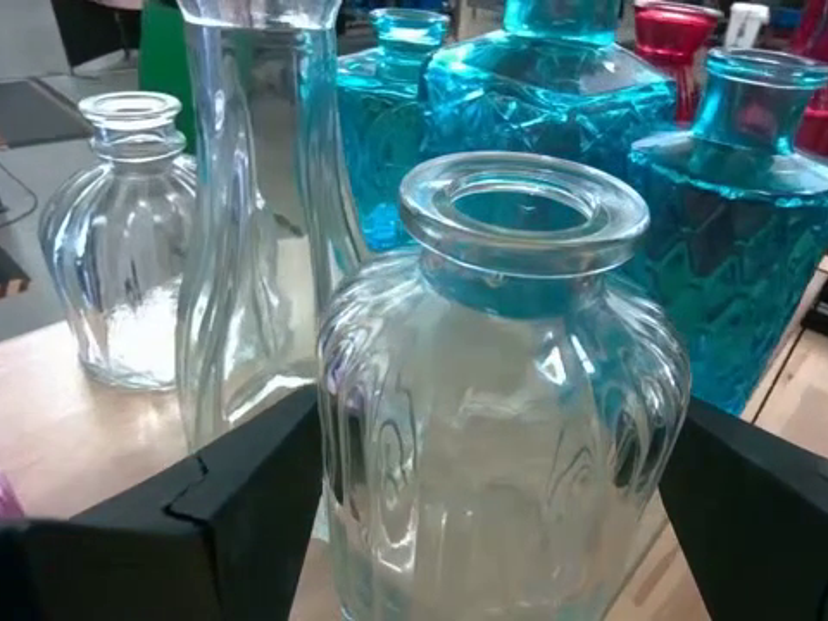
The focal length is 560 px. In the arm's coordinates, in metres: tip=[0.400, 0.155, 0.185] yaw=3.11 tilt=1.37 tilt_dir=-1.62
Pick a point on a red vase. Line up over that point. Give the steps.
Red vase: at (680, 31)
Where the gripper would land: (497, 412)
Gap right in the picture ≈ 0.081 m
Gap up in the picture ≈ 0.176 m
Picture right, in the arm's axes = (cos(yaw), sin(yaw)) = (cos(3.11), sin(3.11)) = (-1.000, 0.032)
Picture up, in the arm's axes = (-sin(yaw), cos(yaw)) = (-0.032, -1.000)
Move = gap right × picture right + gap up × picture up = 0.081 × (-1.000, 0.032) + 0.176 × (-0.032, -1.000) = (-0.087, -0.173) m
Target = tip + move = (0.400, 0.155) + (-0.087, -0.173) = (0.313, -0.018) m
Distance to move = √((-0.087)² + (-0.173)²) = 0.194 m
Lined up to begin with (within 0.02 m)? 0.194 ≥ 0.02, so no
